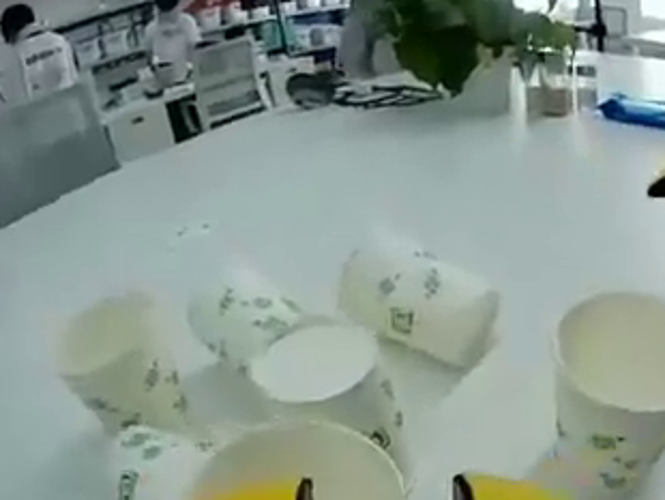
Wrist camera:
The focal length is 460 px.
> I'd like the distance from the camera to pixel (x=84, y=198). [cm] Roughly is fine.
85 cm.
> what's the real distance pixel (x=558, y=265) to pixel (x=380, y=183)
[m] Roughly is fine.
Around 0.28 m.
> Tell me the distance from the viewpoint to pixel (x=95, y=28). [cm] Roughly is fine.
I'd say 424 cm.
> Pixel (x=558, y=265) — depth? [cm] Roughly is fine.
34 cm, roughly.
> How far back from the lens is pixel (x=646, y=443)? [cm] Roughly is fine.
Depth: 13 cm.
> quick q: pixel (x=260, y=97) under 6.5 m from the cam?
yes
